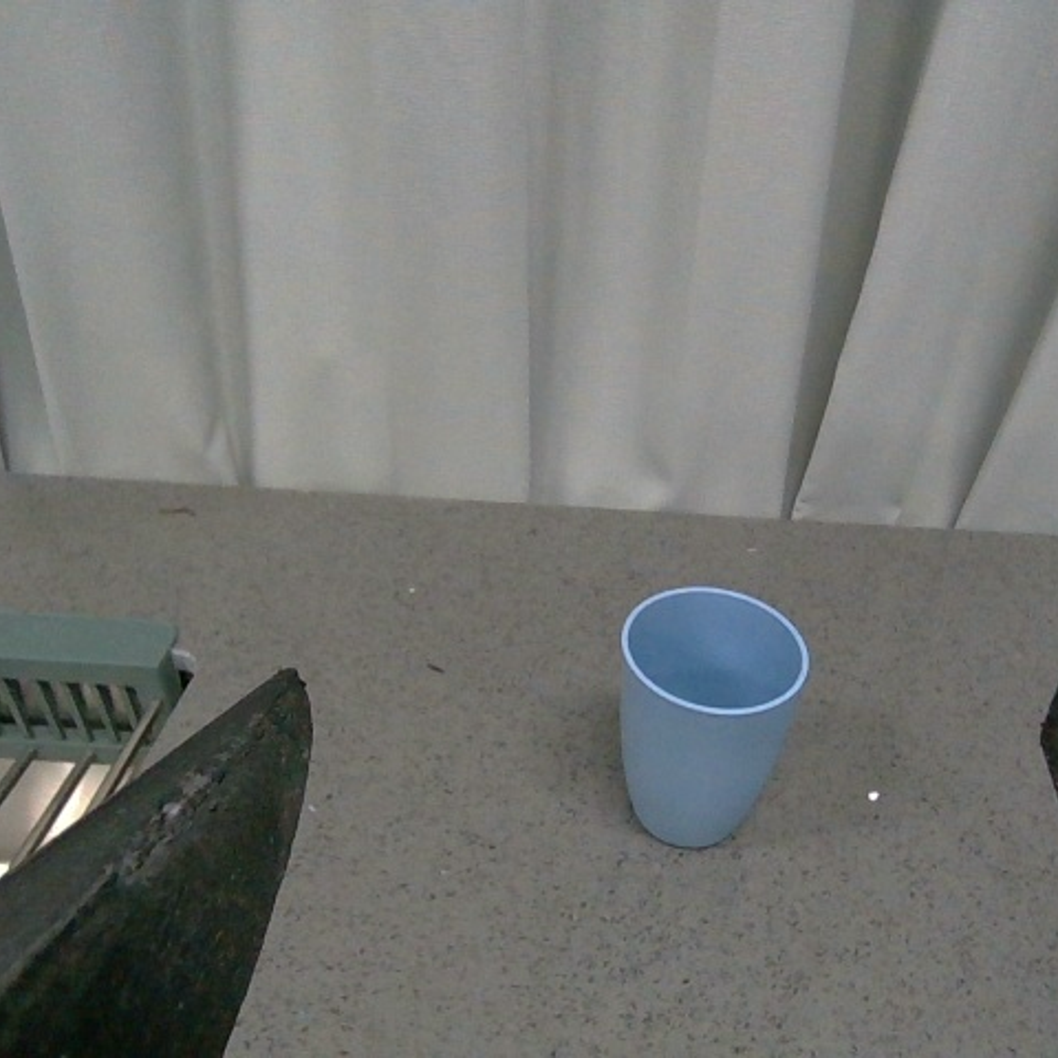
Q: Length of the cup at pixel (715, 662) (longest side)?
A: 11.7 centimeters
